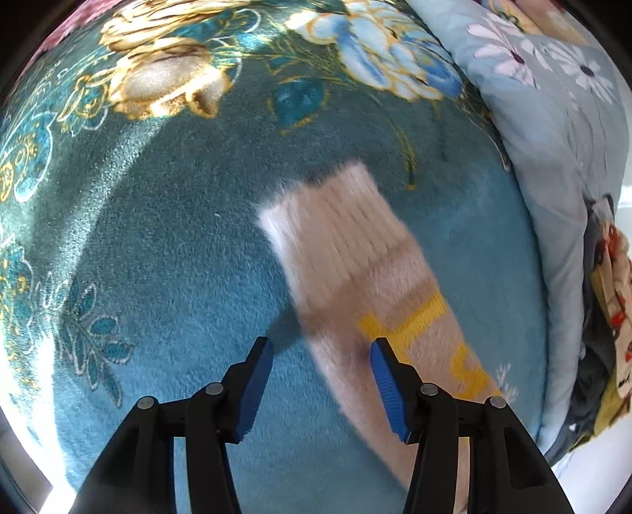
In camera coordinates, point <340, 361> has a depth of 5.0in.
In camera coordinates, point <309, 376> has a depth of 4.9in.
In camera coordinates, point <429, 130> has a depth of 6.1in.
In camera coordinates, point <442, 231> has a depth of 6.0in.
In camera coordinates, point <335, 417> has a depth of 5.0in.
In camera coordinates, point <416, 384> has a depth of 3.0in.
